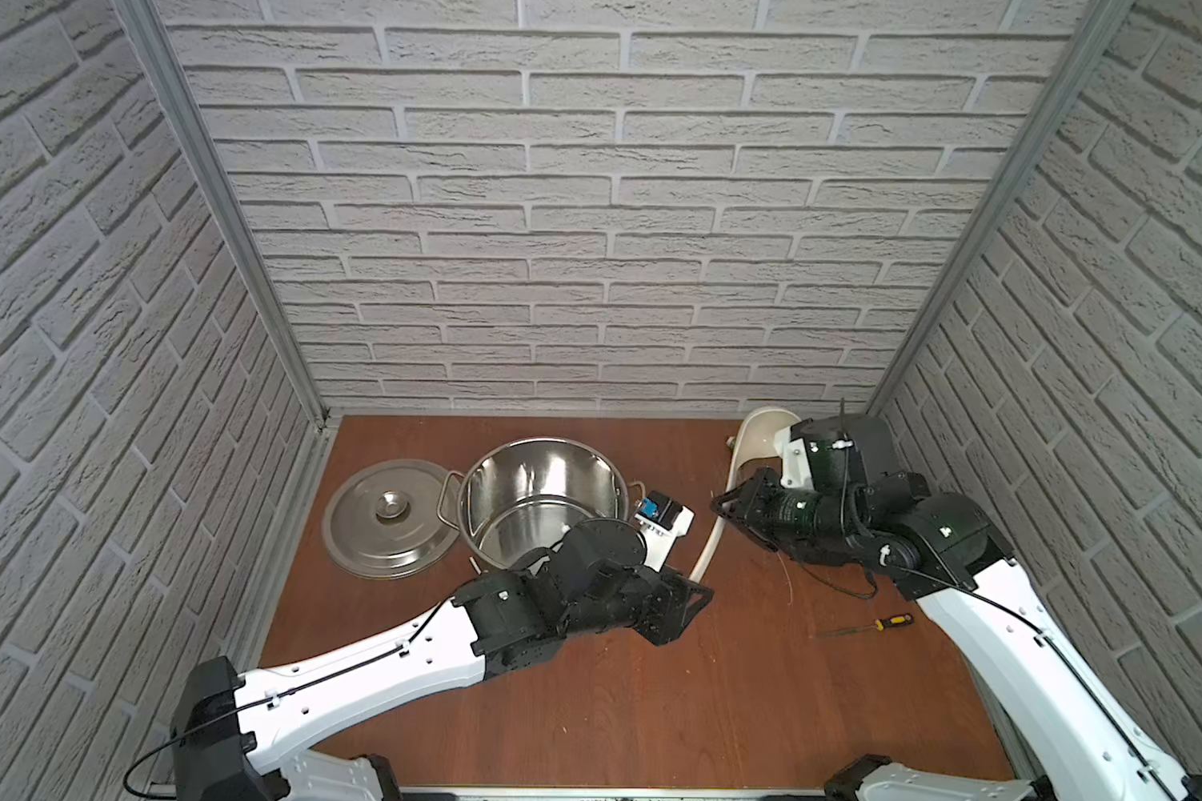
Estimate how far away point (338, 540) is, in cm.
102.6
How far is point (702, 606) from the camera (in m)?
0.646
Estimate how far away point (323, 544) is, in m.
1.025
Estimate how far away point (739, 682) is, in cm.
87.9
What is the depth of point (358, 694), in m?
0.431
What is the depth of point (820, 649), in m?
0.917
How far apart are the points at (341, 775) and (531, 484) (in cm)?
49.6
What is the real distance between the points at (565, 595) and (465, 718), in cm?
45.1
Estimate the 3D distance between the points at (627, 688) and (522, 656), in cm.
44.0
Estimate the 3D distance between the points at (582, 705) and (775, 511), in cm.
44.9
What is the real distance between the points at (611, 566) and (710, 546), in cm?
21.5
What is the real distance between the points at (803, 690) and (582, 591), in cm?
55.1
